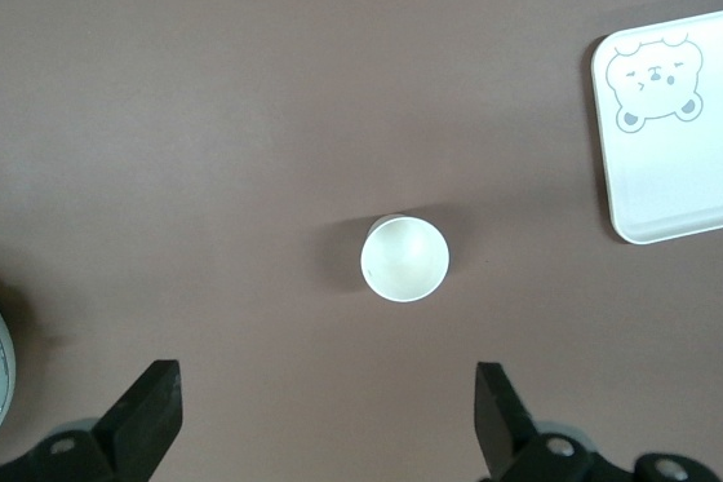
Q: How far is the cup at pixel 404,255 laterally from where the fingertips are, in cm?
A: right 5.7
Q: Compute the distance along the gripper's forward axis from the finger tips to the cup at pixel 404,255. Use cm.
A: 35.7
